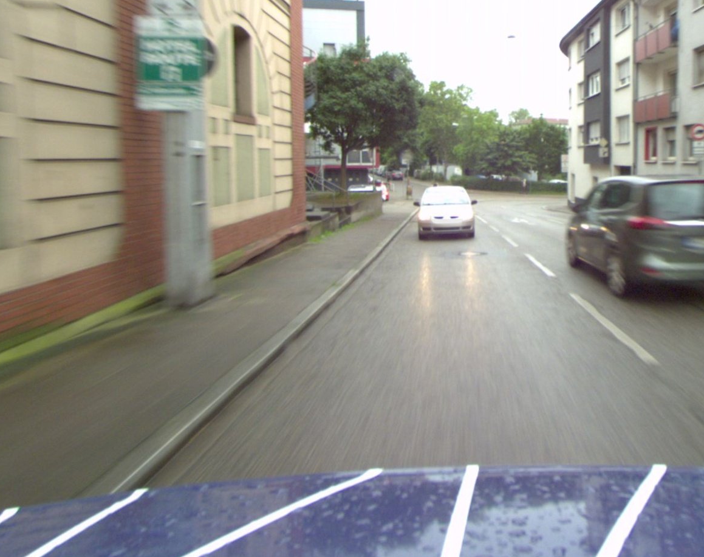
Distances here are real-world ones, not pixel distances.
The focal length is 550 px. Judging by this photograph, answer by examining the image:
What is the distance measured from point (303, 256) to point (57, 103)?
7390 millimetres

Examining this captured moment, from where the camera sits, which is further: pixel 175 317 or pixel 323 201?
pixel 323 201

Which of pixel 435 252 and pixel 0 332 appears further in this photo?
pixel 435 252

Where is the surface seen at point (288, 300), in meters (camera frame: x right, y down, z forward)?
(-0.80, 0.27, 8.34)

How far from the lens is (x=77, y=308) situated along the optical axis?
638 cm

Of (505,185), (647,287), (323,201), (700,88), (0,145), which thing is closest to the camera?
(0,145)

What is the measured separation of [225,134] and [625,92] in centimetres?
2229

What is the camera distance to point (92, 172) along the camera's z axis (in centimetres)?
644

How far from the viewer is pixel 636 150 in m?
23.1

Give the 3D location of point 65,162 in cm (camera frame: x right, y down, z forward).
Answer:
(-271, -119, 605)

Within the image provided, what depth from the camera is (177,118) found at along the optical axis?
6666 millimetres

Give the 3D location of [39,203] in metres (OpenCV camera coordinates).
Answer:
(-2.75, -0.74, 5.76)

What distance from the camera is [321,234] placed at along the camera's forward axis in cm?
1680

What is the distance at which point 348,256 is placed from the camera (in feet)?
42.6

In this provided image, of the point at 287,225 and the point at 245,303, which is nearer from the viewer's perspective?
the point at 245,303

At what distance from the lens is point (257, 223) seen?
11283mm

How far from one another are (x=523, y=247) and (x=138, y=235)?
9482 mm

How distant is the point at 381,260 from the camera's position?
1272 cm

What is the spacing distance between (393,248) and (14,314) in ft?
34.2

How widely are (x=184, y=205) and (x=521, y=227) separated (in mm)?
15128

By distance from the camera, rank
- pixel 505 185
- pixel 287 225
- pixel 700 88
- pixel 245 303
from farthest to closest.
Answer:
pixel 505 185, pixel 700 88, pixel 287 225, pixel 245 303

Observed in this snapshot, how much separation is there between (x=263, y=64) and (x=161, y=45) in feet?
16.4

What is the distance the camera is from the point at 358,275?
10444mm
